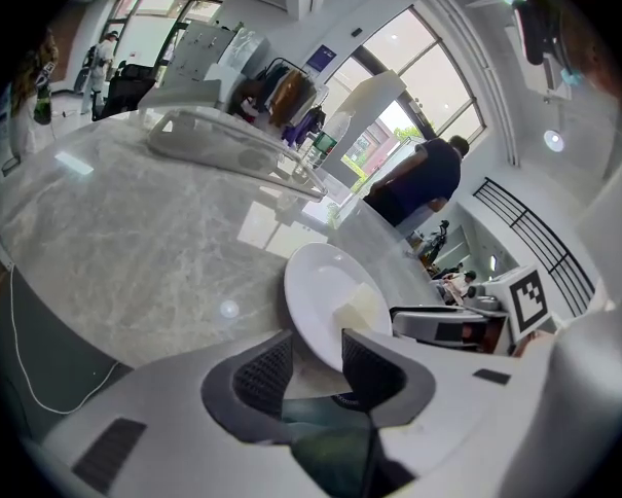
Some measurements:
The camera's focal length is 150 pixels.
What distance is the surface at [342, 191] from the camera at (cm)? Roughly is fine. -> 55 centimetres
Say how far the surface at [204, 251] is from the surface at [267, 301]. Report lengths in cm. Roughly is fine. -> 7 centimetres
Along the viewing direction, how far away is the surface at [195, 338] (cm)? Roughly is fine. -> 7 centimetres
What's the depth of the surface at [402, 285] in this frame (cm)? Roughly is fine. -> 33 centimetres
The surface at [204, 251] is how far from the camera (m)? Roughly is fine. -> 0.11 metres
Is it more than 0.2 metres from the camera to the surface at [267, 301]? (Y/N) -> N
